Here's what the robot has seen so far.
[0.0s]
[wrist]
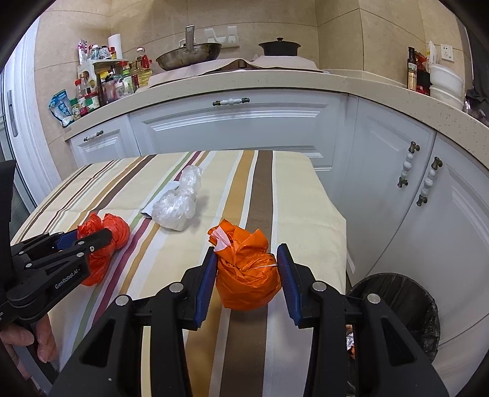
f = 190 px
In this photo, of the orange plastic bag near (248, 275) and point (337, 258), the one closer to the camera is the orange plastic bag near (248, 275).
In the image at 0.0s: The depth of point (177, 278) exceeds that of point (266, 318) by 0.032 metres.
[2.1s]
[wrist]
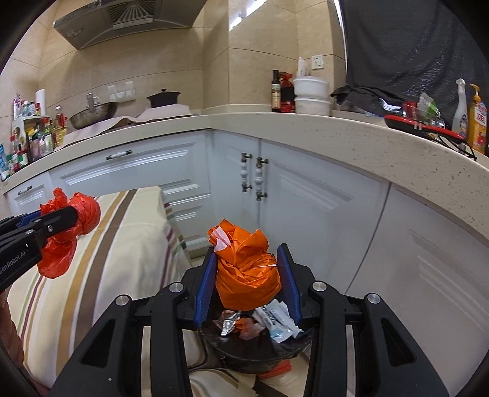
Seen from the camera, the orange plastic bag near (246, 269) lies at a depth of 0.099 metres.
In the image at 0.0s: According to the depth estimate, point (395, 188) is 0.376 metres from the camera.
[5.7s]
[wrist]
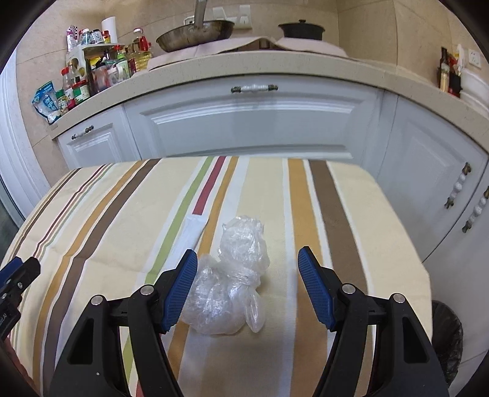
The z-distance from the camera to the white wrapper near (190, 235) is 0.179 metres.
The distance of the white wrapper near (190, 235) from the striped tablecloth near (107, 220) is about 0.136 metres.
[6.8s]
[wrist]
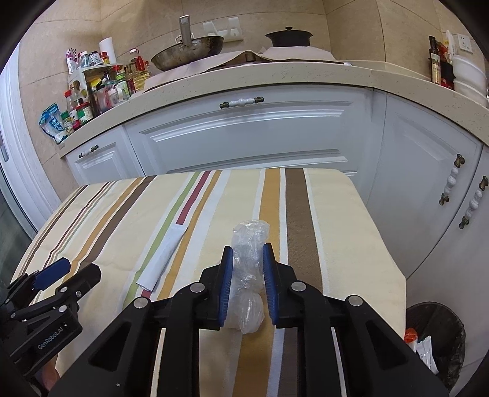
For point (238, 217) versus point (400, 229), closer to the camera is point (238, 217).
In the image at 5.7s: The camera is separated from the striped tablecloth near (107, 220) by 0.203 metres.
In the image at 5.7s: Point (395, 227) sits 0.162 metres from the camera.
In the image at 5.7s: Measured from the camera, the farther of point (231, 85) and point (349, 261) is point (231, 85).
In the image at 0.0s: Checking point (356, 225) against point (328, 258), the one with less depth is point (328, 258).
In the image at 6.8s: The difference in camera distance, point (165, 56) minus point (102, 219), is 0.217 metres.
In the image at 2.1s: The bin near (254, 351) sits 0.283 metres from the camera.
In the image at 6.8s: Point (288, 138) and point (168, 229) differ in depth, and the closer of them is point (168, 229).
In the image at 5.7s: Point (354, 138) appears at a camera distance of 0.514 metres.
